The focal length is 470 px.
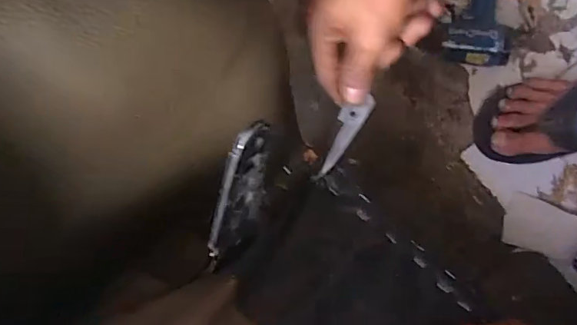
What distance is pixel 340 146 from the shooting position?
1.271ft

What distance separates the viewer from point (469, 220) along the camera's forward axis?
0.575 meters

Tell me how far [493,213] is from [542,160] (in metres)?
0.095

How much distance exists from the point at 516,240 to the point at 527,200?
0.053 metres

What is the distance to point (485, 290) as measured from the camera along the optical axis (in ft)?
1.781

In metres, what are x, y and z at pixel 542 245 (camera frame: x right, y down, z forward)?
(0.321, 0.105, 0.541)

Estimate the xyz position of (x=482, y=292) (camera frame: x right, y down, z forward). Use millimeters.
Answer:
(243, 162, 543)

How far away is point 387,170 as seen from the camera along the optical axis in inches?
23.82

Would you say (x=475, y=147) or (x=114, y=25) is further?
(x=475, y=147)

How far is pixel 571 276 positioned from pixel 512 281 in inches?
2.82

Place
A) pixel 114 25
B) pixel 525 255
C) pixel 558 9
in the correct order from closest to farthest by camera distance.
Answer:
pixel 114 25, pixel 525 255, pixel 558 9

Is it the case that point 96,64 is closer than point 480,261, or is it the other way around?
point 96,64

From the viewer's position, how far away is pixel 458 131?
59.7cm

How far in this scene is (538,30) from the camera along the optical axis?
2.037ft

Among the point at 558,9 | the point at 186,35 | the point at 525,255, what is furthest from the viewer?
the point at 558,9

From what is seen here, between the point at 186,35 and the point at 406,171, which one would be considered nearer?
the point at 186,35

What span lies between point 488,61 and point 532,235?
0.237 m

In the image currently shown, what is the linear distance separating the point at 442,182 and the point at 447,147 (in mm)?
48

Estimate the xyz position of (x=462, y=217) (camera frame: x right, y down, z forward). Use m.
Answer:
(0.230, 0.071, 0.578)

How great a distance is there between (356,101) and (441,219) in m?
0.288

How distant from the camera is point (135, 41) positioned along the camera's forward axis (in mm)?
205

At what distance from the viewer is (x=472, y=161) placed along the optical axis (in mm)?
585

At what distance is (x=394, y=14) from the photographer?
307 mm
